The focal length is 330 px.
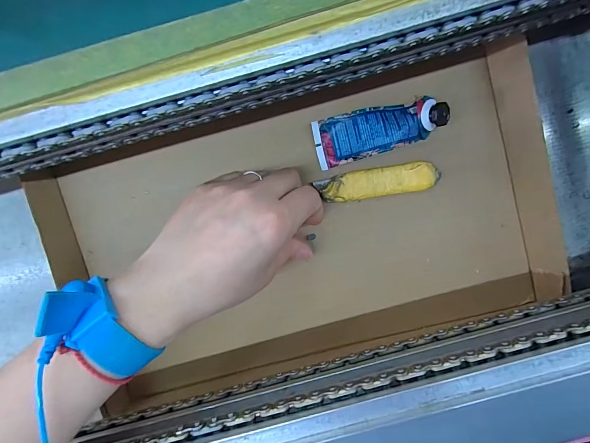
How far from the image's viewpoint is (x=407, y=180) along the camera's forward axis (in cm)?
25.8

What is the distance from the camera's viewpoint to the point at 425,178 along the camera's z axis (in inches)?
10.14

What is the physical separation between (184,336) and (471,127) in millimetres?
284

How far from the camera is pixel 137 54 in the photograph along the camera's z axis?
145 millimetres

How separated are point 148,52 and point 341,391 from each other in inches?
7.48

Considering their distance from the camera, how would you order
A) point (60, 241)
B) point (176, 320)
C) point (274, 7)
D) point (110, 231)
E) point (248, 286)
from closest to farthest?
1. point (274, 7)
2. point (176, 320)
3. point (248, 286)
4. point (60, 241)
5. point (110, 231)

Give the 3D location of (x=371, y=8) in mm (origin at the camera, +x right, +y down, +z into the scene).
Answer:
(34, -95, 148)

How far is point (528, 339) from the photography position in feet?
0.580

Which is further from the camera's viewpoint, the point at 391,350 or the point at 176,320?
the point at 391,350

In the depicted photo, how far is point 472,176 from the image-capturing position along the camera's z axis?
0.263 meters

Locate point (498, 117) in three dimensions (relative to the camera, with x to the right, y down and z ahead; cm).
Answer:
(15.8, -8.0, 25.7)

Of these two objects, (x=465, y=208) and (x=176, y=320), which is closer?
(x=176, y=320)

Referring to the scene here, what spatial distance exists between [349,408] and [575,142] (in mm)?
274

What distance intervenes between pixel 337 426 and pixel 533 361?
105mm

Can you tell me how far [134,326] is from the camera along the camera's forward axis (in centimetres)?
16.5

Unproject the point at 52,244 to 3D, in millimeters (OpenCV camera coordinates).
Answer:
(-179, 17, 246)

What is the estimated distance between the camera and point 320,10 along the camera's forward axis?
143 mm

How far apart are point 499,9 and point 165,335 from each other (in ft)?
0.767

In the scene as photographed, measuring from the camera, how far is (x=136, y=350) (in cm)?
16.7

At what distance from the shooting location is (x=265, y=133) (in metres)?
0.380

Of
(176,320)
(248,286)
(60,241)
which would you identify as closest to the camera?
(176,320)

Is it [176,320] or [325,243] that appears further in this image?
[325,243]

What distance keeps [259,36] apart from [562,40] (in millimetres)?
262
